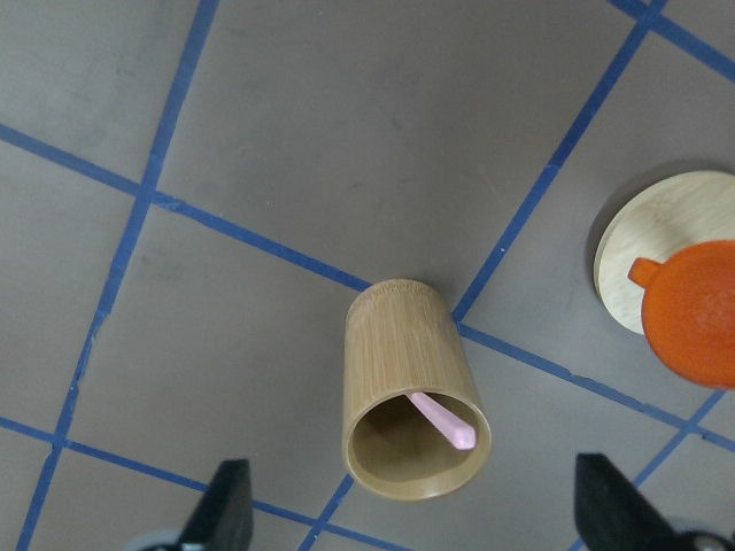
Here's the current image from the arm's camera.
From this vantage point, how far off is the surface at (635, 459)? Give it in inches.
18.6 inches.
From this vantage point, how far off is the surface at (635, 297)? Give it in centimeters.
38.9 centimeters.
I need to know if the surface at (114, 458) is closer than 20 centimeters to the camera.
No.
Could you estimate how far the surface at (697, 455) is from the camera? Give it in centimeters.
47.3 centimeters.
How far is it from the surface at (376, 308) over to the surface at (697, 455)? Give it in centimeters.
33.8 centimeters.
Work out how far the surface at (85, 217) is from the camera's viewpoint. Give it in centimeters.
36.2 centimeters.
